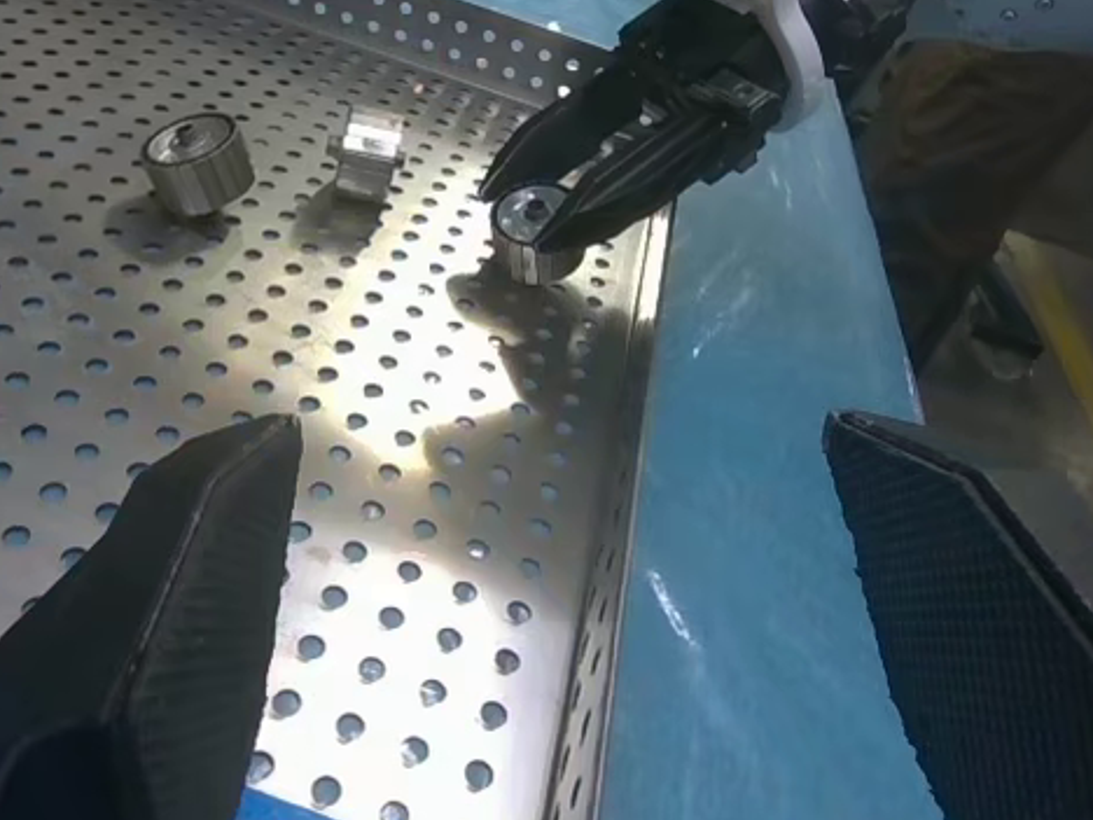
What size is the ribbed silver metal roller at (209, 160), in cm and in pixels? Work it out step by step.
True size ≈ 3.2 cm
Endpoints: (154, 186), (244, 145)
Size in pixels = √((244 − 154)² + (186 − 145)²) = 99 px
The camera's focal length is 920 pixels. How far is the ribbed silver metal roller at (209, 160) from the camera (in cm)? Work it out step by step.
Distance = focal length × true size ÷ size in pixels = 920 × 3.2 ÷ 99 = 29.7 cm
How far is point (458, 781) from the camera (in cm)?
18.7
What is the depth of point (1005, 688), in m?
0.069
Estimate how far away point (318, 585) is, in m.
0.212
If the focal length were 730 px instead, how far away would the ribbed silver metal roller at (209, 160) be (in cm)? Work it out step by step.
Distance = focal length × true size ÷ size in pixels = 730 × 3.2 ÷ 99 = 23.6 cm
